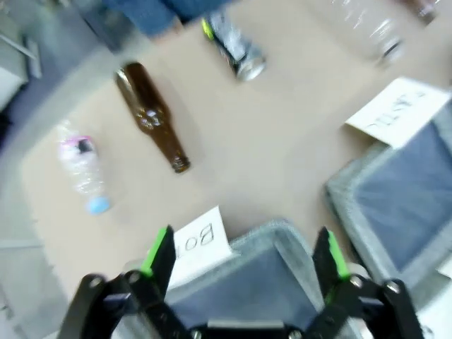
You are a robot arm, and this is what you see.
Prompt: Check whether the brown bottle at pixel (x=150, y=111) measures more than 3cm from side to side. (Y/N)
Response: Y

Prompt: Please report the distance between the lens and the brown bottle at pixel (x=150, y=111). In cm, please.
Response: 33.9

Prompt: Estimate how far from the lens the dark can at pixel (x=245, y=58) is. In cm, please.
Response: 35.2

